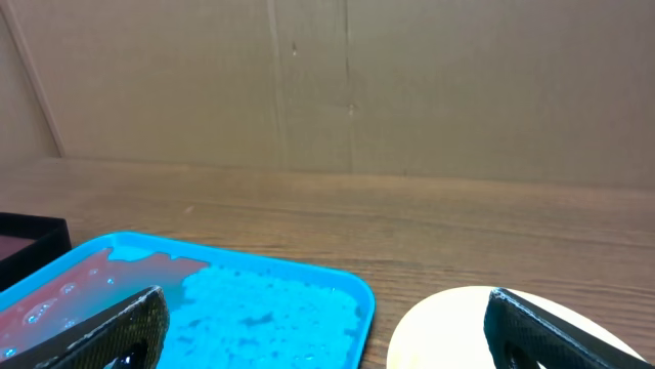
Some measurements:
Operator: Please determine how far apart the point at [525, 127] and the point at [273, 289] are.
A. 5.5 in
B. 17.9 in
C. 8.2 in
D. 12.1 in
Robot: B
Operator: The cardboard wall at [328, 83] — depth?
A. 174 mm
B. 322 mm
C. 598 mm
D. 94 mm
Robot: C
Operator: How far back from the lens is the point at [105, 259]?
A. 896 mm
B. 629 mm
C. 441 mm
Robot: C
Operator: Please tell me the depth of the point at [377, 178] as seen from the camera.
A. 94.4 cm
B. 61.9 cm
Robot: B
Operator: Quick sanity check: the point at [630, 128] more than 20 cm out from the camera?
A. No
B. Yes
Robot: B
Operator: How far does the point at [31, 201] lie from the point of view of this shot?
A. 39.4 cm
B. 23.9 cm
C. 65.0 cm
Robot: C
